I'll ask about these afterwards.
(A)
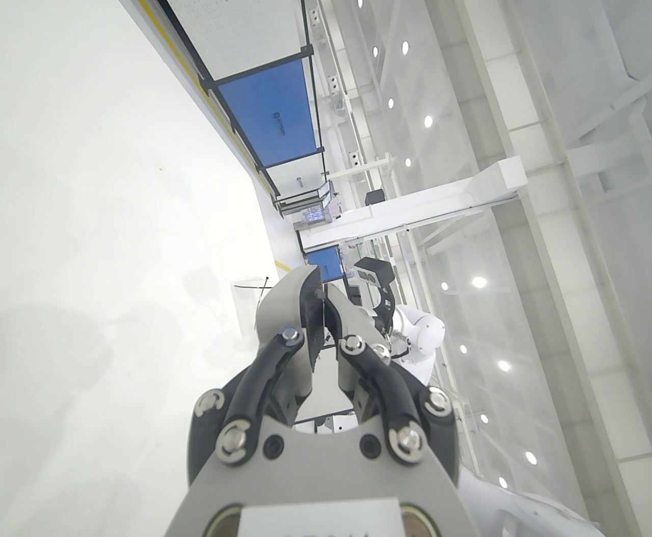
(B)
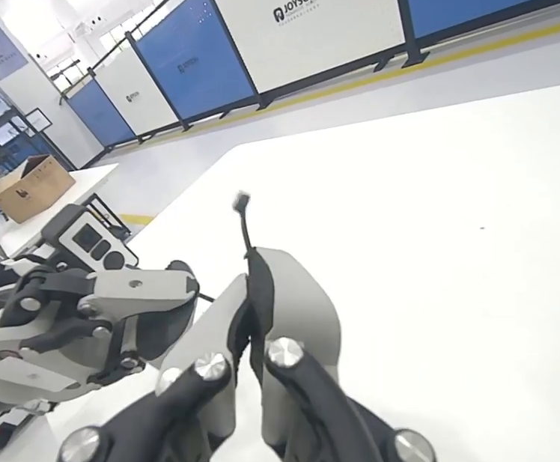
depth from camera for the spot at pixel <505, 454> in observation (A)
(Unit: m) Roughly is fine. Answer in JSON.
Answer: {"answer_m": 3.7}
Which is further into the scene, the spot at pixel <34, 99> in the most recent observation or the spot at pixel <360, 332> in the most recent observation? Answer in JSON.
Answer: {"answer": "spot at pixel <34, 99> in the most recent observation"}
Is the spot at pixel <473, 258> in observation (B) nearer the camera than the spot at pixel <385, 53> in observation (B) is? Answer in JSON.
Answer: {"answer": true}
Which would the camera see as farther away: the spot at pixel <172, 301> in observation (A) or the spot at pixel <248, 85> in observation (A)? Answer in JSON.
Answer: {"answer": "spot at pixel <248, 85> in observation (A)"}
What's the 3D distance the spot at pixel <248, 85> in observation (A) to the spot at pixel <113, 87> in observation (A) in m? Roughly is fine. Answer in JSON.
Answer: {"answer_m": 2.2}
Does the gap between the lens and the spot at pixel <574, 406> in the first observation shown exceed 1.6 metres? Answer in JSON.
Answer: {"answer": true}
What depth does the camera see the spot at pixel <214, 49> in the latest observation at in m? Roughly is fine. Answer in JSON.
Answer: {"answer_m": 2.9}
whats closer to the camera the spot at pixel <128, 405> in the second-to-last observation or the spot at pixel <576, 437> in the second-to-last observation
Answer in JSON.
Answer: {"answer": "spot at pixel <128, 405> in the second-to-last observation"}
